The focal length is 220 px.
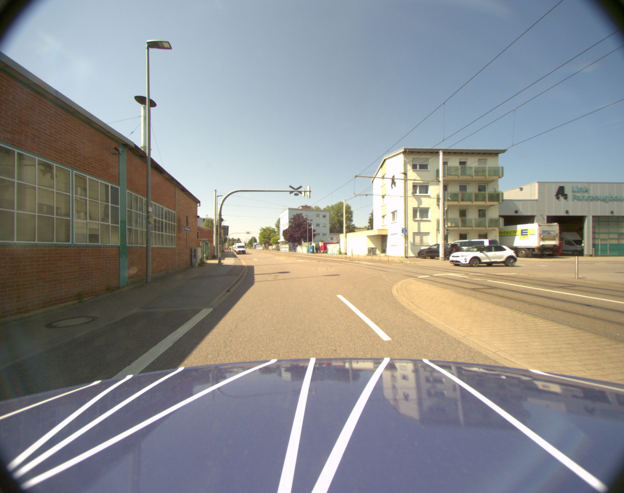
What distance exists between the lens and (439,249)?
769 inches

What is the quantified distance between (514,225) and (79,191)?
3872cm

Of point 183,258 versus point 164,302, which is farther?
point 183,258

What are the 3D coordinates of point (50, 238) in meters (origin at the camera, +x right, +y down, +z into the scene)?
(-6.35, -0.24, 5.29)

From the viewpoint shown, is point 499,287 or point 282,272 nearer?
point 499,287

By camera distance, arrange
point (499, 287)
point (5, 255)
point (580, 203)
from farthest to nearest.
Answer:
1. point (580, 203)
2. point (499, 287)
3. point (5, 255)

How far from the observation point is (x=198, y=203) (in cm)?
1685

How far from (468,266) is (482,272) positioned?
7.42ft

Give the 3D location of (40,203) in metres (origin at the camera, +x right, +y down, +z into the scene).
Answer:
(-6.66, -1.12, 5.35)

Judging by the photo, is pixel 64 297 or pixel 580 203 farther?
pixel 580 203

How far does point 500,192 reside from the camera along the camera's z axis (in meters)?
23.5

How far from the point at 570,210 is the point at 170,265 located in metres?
39.9

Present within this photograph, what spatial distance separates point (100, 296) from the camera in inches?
264

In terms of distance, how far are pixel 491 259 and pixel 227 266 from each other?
1904 cm

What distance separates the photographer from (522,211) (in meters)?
25.0

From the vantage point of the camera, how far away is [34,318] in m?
4.97

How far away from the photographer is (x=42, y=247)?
5.39 meters

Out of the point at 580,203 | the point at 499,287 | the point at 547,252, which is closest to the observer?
the point at 499,287

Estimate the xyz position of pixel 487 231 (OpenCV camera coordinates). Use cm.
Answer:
(1952, -190, 2456)

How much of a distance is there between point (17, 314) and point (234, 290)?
503 centimetres

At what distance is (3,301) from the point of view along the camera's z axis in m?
4.41

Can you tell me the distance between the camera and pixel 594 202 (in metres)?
25.4

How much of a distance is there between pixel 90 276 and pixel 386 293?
900 centimetres
